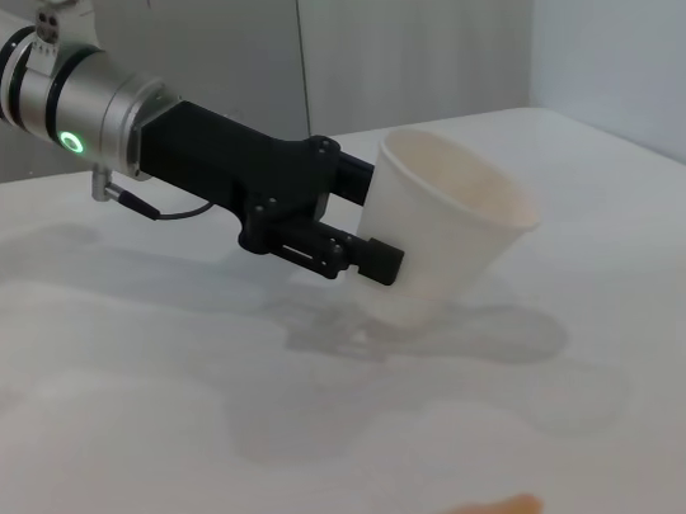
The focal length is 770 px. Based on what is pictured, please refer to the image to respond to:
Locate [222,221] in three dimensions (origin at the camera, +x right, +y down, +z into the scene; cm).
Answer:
(-9.2, -2.7, 59.1)

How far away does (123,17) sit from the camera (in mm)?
1897

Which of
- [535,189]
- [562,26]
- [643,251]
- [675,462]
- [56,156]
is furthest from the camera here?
[56,156]

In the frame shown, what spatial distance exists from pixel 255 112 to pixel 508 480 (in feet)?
6.093

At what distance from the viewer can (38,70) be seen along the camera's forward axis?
0.385m

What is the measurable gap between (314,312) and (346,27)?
55.98 inches

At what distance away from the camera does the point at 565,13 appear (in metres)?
0.763

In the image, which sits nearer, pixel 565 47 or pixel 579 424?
pixel 579 424

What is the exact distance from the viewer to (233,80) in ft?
6.675

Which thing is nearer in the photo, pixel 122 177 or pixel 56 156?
pixel 122 177

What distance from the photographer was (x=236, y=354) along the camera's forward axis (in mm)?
420

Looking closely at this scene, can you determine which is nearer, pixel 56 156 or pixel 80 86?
pixel 80 86

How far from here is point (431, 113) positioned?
1.490 metres

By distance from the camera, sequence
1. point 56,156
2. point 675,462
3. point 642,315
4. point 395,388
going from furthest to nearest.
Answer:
point 56,156
point 642,315
point 395,388
point 675,462

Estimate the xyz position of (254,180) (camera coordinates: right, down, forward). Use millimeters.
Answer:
(-44, -38, 382)

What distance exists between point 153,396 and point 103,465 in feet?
0.170

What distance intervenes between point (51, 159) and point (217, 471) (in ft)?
5.978

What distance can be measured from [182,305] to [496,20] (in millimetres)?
924

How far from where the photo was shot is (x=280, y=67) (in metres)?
2.047

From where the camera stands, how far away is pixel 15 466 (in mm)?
345

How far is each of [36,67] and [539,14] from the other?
1.871 feet

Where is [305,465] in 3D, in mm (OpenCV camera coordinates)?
(-16, 92, 337)

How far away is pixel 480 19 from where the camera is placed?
126.7 cm
